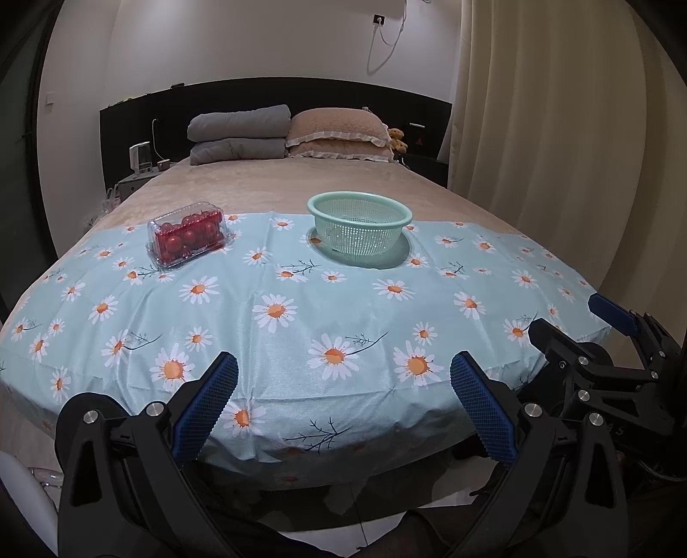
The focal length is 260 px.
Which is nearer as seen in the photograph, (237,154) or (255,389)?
(255,389)

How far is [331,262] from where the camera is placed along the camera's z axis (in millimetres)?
468

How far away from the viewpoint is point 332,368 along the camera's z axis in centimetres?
29.1

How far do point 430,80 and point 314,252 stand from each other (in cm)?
220.9

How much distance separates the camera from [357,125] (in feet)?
4.836

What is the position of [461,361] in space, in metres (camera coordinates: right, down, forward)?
(0.051, 0.035, 0.102)

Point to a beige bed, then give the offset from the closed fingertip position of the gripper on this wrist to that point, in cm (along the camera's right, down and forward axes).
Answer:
(279, 185), offset (-21.9, -36.3, 73.3)

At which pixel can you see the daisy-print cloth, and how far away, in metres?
[301,326], 0.328 metres

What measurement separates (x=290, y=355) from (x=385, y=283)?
0.655 feet

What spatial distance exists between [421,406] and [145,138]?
2.356m

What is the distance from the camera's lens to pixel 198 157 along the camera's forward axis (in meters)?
1.275

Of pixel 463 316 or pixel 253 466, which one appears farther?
pixel 463 316

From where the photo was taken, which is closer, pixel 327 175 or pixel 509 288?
pixel 509 288

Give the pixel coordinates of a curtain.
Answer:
[558,129]

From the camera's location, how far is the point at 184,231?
1.376ft

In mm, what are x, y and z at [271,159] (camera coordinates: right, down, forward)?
(-428, -724, 1434)

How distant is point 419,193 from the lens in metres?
0.946

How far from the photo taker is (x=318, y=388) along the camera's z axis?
27.2 centimetres

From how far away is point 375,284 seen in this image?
41.8 cm

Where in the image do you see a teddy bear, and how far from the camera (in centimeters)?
[398, 138], 185.1 centimeters

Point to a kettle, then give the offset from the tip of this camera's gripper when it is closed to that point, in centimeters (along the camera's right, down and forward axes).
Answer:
[141,160], offset (-140.5, -86.6, 117.1)

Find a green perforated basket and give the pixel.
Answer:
(360, 228)

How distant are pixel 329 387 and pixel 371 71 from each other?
2224 mm
